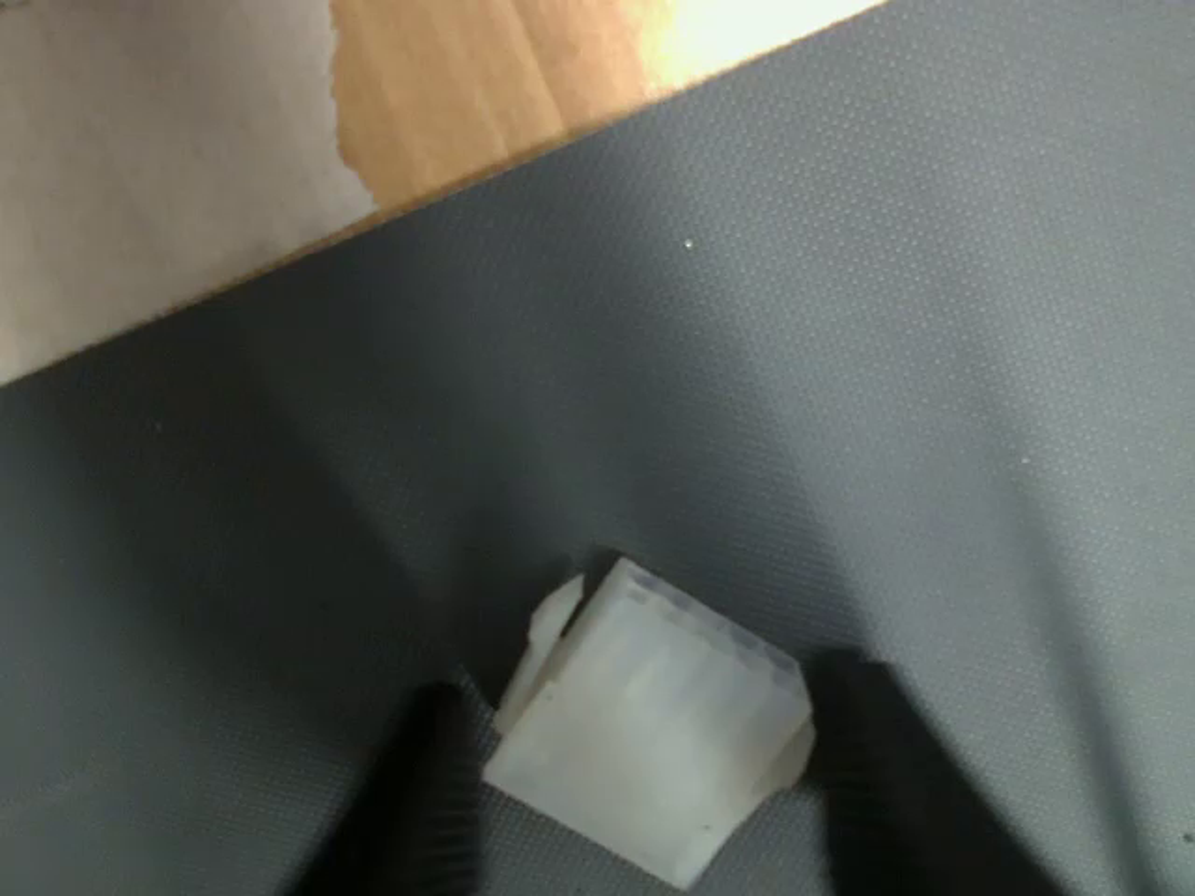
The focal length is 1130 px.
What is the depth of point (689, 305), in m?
0.110
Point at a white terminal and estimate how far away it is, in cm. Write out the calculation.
Location: (648, 723)
Edges: (525, 653), (774, 793)
Apparent size = sqrt((774 - 525)^2 + (793 - 653)^2) = 286 px
True size: about 2.8 cm
Depth = focal length * true size / apparent size = 1130 * 2.8 / 286 = 11.1 cm
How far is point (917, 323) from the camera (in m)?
0.110
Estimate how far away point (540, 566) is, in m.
0.118
